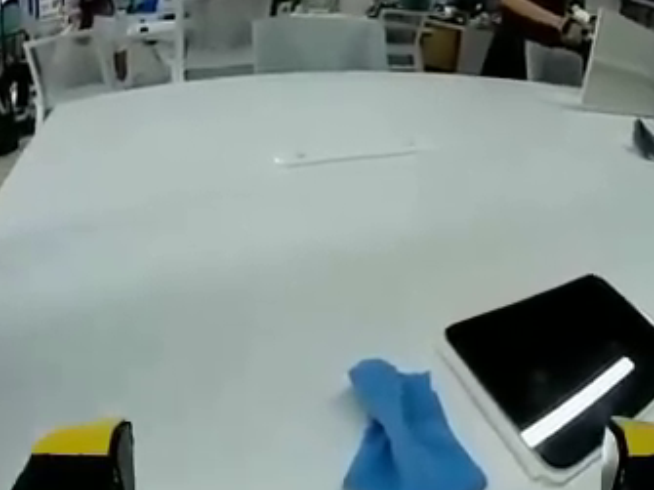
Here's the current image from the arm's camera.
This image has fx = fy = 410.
> Which one is less deep in the scene, the spot at (182, 366) or the spot at (192, 451)? Answer in a sentence.
The spot at (192, 451) is closer to the camera.
> What's the camera depth reading for the spot at (635, 47) in millimeters? Tell me briefly.
1118 mm or so.
> which one closer to camera, the spot at (63, 407) or the spot at (182, 131)? Tell me briefly.
Should be the spot at (63, 407).
> The spot at (340, 77) is how far from the camera in millimeters? Tell me briefly.
Estimated at 1187 mm.
> Check whether the distance from the camera to the spot at (209, 266) exceeds 1000 mm. Answer yes or no.
no
